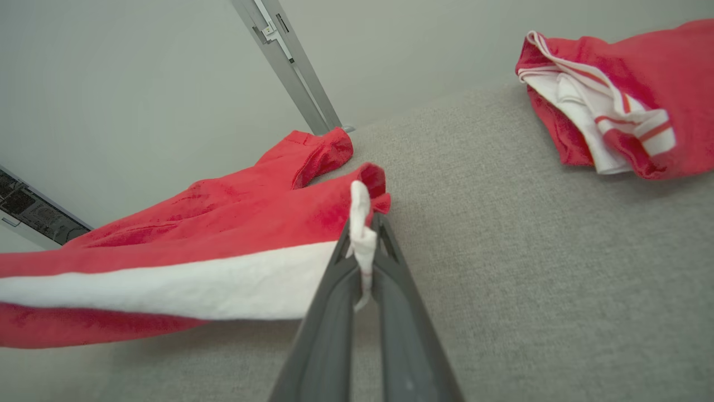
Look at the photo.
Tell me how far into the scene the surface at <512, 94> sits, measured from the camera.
About 26.9cm
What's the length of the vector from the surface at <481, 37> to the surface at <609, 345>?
About 57.1cm
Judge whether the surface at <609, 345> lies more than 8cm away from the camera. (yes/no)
Yes
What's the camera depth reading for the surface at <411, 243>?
About 18.9cm
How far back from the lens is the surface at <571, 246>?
About 14.7cm
